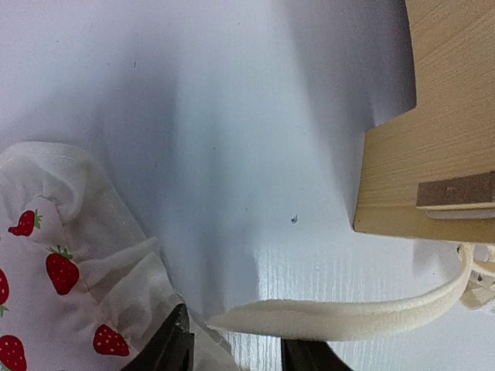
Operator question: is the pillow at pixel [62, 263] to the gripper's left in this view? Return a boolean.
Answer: True
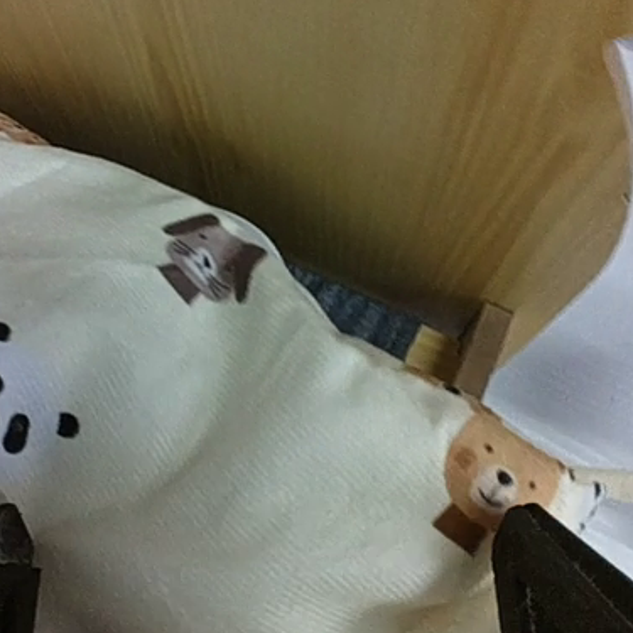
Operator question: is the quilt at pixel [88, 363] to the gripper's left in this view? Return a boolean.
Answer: True
